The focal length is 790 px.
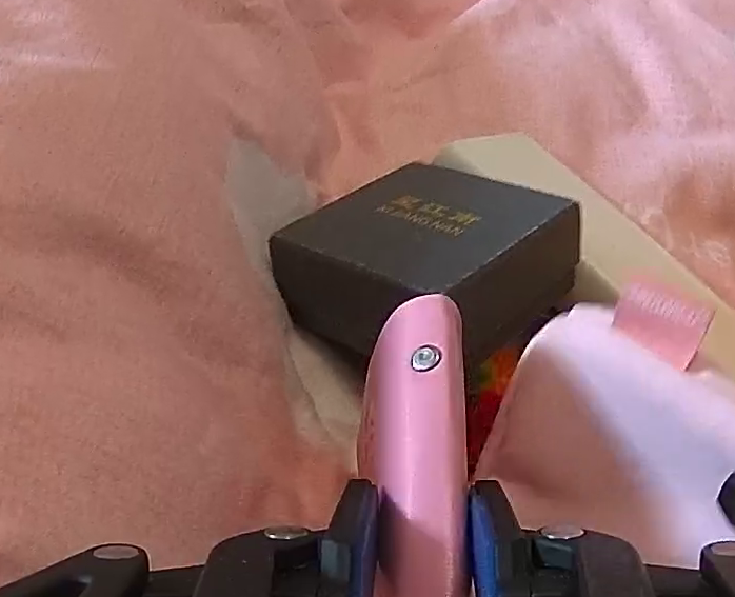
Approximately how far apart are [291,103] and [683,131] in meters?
0.195

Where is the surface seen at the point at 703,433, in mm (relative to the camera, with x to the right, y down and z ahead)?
(72, 29, 157)

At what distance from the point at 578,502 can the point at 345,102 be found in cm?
22.1

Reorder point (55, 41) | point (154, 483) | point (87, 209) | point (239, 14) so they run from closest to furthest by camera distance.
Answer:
point (154, 483) < point (87, 209) < point (55, 41) < point (239, 14)

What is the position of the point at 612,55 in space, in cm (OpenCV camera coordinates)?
(12.6, -12.8, 38.5)

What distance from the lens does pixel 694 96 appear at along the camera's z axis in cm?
37.2

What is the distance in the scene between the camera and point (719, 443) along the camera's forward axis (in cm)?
15.5

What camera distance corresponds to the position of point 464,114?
0.344 m

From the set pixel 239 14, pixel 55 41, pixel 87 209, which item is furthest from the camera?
pixel 239 14

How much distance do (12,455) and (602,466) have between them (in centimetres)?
12.8

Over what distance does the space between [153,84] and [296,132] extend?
0.082 metres

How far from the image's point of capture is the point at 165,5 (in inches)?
10.15

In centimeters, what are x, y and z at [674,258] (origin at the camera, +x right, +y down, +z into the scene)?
(12.6, -1.7, 30.7)

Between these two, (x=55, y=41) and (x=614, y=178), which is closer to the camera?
(x=55, y=41)

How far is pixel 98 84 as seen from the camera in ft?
0.659

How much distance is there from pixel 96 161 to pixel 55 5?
0.067 meters

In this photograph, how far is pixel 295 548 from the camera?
0.109 meters

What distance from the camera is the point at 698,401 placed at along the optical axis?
16.0cm

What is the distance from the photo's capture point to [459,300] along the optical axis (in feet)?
0.694

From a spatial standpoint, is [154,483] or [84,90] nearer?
[154,483]

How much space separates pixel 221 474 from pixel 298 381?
0.066 metres

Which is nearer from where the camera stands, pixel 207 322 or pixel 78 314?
pixel 78 314

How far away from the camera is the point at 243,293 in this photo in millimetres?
217
